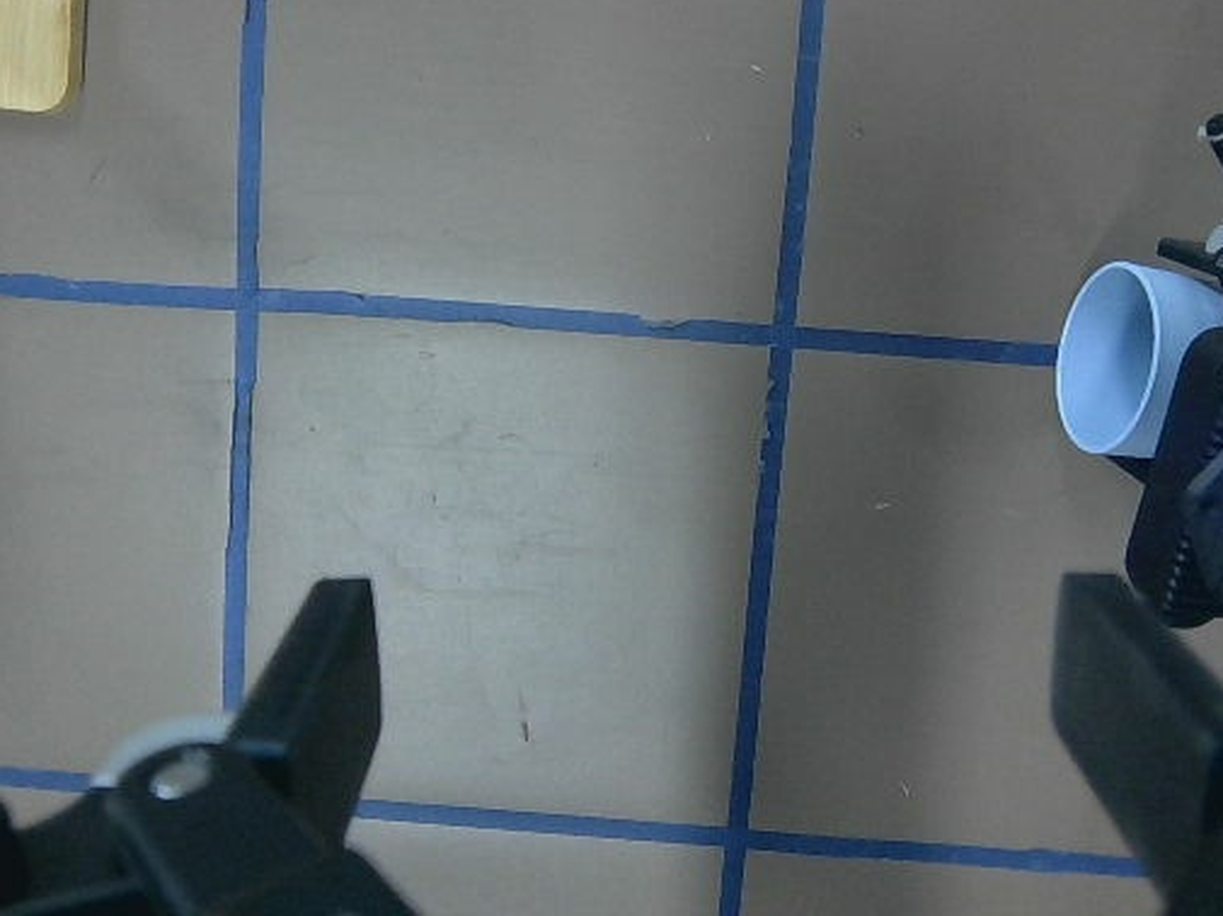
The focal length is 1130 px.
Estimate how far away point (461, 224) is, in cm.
49.6
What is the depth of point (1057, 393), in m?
0.474
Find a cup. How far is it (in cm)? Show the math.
Position in the image: (1132, 323)
Edge pixels: (1078, 443), (1171, 271)
Size in pixels = √((1171 - 1078)² + (443 - 271)²) = 196 px
Actual size ≈ 7.7 cm
Depth = focal length · actual size / size in pixels = 1130 · 7.7 / 196 = 44.4 cm
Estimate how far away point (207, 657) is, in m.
0.519
